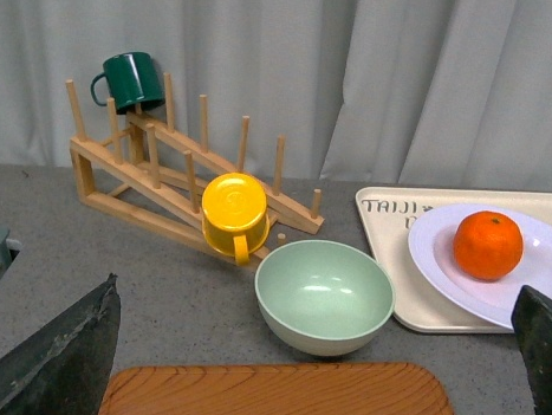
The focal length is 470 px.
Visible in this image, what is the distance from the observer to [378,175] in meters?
0.761

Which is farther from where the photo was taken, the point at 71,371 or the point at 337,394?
the point at 337,394

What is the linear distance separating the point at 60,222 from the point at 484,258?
52.4 centimetres

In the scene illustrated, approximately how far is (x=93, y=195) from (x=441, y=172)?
0.520 metres

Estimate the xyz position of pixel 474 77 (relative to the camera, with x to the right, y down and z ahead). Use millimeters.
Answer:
(274, -179, 654)

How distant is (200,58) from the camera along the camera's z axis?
0.655 meters

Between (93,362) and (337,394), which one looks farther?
(337,394)

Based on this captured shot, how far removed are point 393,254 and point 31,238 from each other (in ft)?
1.495

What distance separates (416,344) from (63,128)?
22.57 inches

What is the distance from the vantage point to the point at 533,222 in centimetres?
63.8

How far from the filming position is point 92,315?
3.28 inches

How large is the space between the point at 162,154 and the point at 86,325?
657 mm

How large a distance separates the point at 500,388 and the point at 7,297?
50.7 cm

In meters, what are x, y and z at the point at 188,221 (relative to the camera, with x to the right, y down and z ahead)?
(-0.105, 0.017, 0.568)

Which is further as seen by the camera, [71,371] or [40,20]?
[40,20]

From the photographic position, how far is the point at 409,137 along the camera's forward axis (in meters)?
0.727

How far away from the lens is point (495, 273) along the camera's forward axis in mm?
539

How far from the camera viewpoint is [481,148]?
73.0cm

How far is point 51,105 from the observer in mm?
683

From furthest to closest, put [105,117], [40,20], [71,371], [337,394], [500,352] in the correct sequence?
[105,117] > [40,20] > [500,352] > [337,394] > [71,371]

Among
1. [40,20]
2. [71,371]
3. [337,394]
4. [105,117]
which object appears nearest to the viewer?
[71,371]

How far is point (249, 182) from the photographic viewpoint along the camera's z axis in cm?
49.8

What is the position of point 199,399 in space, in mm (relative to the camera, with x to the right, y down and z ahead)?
(-65, 163, 398)
